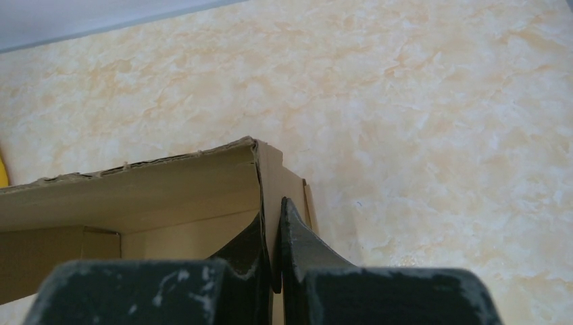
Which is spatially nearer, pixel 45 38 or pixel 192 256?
pixel 192 256

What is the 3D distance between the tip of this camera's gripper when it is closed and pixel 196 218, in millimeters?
226

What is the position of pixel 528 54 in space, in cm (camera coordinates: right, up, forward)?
(30.7, 14.0, 36.7)

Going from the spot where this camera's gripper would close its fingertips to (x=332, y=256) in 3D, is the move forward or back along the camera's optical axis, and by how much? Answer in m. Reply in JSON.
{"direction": "back", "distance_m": 0.071}

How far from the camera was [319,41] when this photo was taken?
422 mm

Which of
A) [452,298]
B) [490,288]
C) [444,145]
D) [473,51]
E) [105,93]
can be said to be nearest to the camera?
[452,298]

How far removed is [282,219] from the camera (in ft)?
0.38

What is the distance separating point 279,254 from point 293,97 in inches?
12.52

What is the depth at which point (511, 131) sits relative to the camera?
1.121 feet

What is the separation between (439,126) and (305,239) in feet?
1.08

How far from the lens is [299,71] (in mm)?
412

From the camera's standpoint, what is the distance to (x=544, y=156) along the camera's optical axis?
1.075ft

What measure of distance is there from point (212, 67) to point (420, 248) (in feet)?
1.22

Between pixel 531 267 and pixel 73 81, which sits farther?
pixel 73 81

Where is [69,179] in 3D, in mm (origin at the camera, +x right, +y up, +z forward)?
(-125, -8, 167)

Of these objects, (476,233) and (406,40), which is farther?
(406,40)

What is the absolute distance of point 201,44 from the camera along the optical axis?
0.46 metres

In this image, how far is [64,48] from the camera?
0.50m

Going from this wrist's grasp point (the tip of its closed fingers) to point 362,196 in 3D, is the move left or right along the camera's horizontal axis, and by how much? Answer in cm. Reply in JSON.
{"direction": "right", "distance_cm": 9.4}

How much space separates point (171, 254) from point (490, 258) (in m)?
0.36

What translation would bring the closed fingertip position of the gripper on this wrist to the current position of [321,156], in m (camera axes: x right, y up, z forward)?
(0.047, 0.030, 0.220)

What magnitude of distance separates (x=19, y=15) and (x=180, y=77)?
310 mm

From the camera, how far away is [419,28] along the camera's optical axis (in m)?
0.40

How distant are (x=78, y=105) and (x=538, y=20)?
2.206 feet

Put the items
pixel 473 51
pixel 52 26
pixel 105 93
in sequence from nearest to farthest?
pixel 473 51 < pixel 105 93 < pixel 52 26

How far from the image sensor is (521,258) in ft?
0.99

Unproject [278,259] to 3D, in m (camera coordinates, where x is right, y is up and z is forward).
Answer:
(-0.003, -0.036, 0.109)
